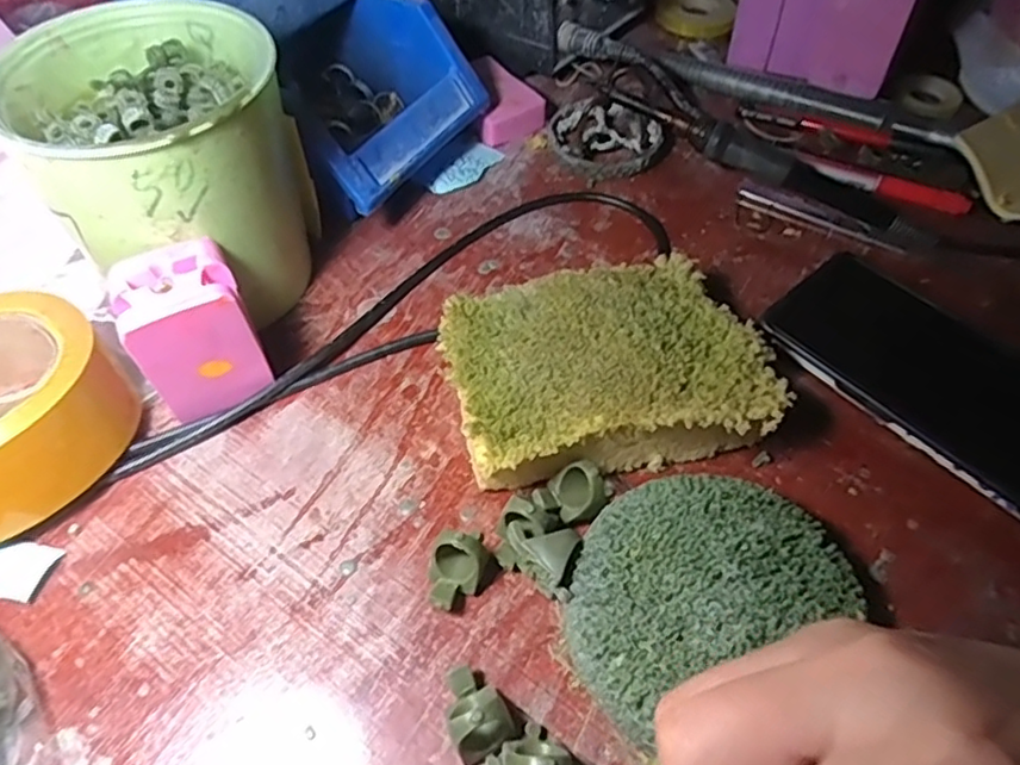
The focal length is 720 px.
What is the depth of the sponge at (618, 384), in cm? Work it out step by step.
Endpoints: (458, 409), (769, 346)
Actual size ≈ 14.1 cm
Size in pixels = √((769 − 458)² + (409 − 346)²) = 317 px
Distance = focal length × actual size ÷ size in pixels = 720 × 14.1 ÷ 317 = 32.0 cm
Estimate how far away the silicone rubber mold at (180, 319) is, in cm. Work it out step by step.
Endpoints: (152, 250), (217, 412)
Actual size ≈ 7.7 cm
Size in pixels = √((217 − 152)² + (412 − 250)²) = 175 px
Distance = focal length × actual size ÷ size in pixels = 720 × 7.7 ÷ 175 = 31.7 cm
